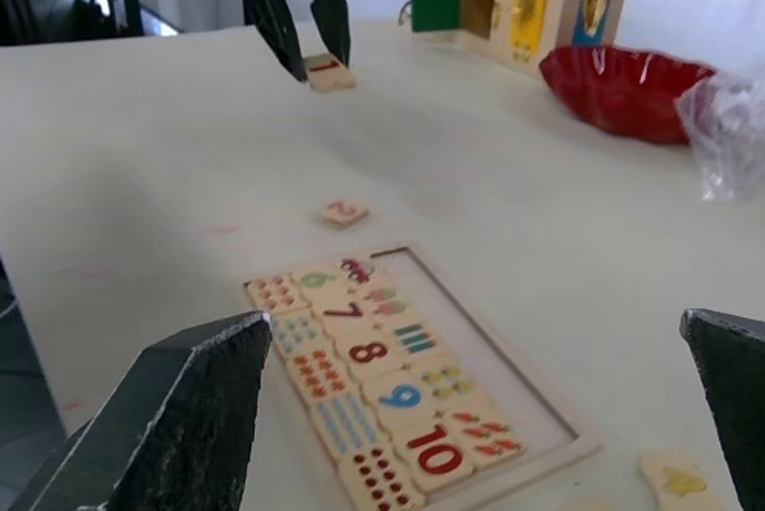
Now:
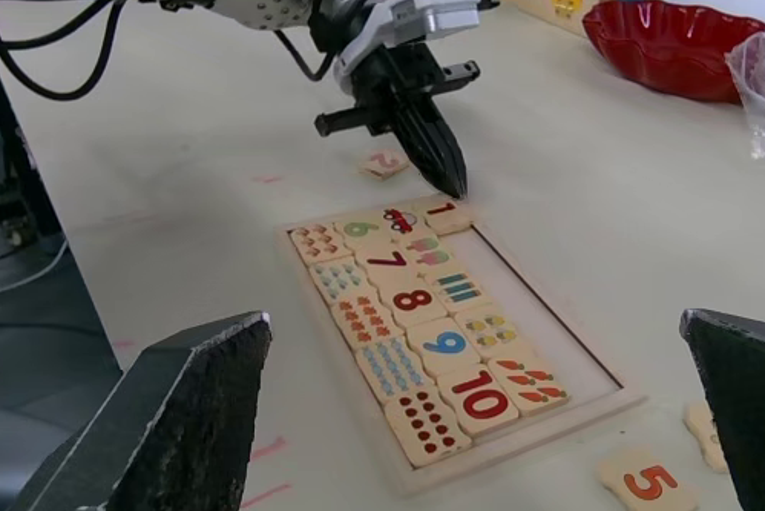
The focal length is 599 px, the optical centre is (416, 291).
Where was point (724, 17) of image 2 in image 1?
[673, 63]
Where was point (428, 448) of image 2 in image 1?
[381, 508]
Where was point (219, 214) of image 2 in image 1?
[175, 265]
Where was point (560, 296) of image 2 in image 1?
[516, 344]
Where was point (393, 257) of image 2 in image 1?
[349, 308]
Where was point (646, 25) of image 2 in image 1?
[600, 70]
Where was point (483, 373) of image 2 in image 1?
[438, 427]
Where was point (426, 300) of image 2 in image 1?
[382, 351]
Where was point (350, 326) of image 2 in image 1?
[305, 381]
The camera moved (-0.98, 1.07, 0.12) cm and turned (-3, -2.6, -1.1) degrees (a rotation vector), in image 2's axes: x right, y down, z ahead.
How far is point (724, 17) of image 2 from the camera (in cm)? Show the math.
Same point in image 1: (673, 63)
Lens distortion: small
With the camera's turn undone = (673, 63) rotated by (3, 2.6, 1.1) degrees = (717, 26)
Parallax in y = 26 - 17 = 9 px, too small to triangulate
Depth ≈ 67.1 cm
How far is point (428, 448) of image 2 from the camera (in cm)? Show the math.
Same point in image 1: (381, 508)
Lens distortion: small
With the camera's turn undone = (381, 508) rotated by (3, 2.6, 1.1) degrees = (405, 472)
Parallax in y = 472 - 448 = 24 px
Pixels from centre = 472 - 291 = 181 px
Depth = (focal length × move down - pixels from centre × move ahead) / parallax = (599 × 1.07 - 181 × 0.12) / 24 = (640.93 - 21.72) / 24 = 619.21 / 24 = 25.8 cm
